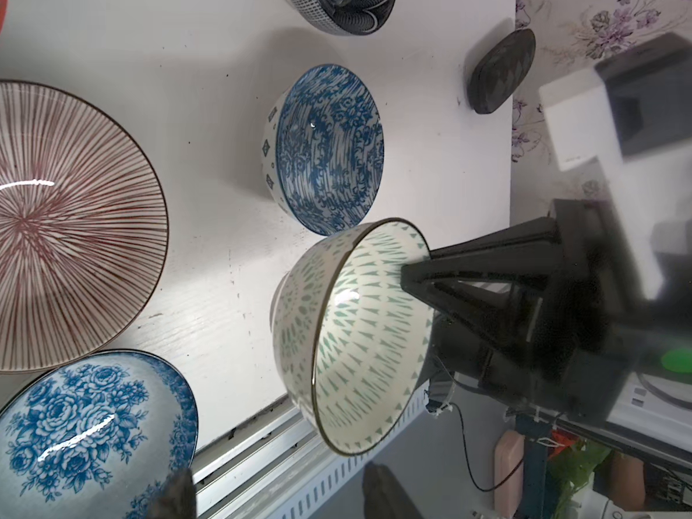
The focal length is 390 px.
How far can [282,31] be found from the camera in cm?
31.8

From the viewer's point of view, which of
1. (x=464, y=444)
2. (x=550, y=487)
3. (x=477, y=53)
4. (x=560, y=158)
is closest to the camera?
(x=560, y=158)

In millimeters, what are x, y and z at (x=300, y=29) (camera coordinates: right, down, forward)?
(-40, -182, 332)

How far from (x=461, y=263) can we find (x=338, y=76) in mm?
164

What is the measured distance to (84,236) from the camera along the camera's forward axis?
0.202 metres

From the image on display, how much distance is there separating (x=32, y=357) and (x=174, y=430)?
10.6cm

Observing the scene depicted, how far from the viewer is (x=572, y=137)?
0.167 meters

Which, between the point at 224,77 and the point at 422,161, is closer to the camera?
the point at 224,77

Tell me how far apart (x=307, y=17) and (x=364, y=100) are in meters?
0.072

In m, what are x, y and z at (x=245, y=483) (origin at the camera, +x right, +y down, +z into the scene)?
(-0.094, 0.192, 0.348)

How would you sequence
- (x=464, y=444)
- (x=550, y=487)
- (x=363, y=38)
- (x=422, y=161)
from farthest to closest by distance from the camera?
(x=550, y=487) > (x=464, y=444) > (x=422, y=161) > (x=363, y=38)

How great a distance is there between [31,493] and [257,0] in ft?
1.139

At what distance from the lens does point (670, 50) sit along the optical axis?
161 mm

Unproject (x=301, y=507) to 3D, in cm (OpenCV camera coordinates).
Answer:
(-4.9, 24.3, 40.7)

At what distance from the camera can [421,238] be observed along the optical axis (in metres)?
0.224

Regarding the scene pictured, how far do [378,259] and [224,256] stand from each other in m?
0.130

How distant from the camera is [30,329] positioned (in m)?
0.173

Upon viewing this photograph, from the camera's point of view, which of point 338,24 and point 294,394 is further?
point 338,24

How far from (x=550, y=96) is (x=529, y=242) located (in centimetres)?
7.6

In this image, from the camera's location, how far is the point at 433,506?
0.652m

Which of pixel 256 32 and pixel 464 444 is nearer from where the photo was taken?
pixel 256 32

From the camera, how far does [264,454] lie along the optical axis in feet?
1.181

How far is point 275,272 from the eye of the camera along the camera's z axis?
0.343 meters
